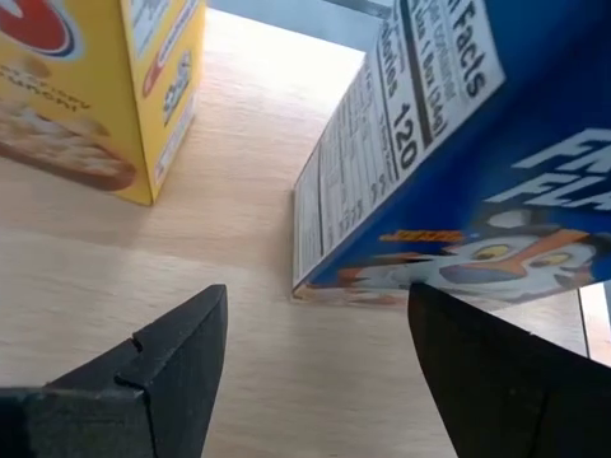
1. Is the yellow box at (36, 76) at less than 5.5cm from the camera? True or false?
false
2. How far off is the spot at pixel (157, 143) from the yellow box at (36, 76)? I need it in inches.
around 1.3in
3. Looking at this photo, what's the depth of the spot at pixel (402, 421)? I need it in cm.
around 13.2cm
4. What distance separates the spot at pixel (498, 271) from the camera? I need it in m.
around 0.100m
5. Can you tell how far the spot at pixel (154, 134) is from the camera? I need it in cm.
around 10.4cm
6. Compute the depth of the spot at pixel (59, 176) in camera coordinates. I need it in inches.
around 5.0in
